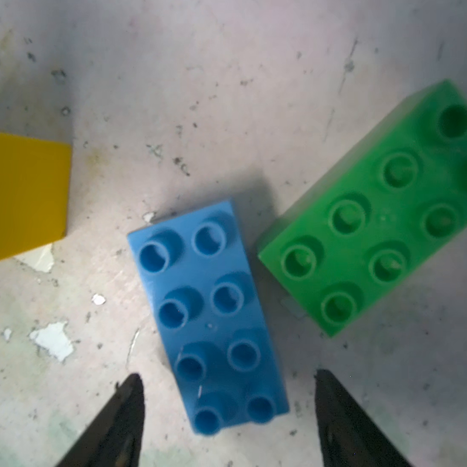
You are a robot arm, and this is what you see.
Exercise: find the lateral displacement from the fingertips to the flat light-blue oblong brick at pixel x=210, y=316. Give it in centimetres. 0.4 cm to the left
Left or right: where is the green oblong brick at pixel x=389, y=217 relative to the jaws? right
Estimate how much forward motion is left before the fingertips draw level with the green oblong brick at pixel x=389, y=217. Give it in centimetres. about 0.7 cm
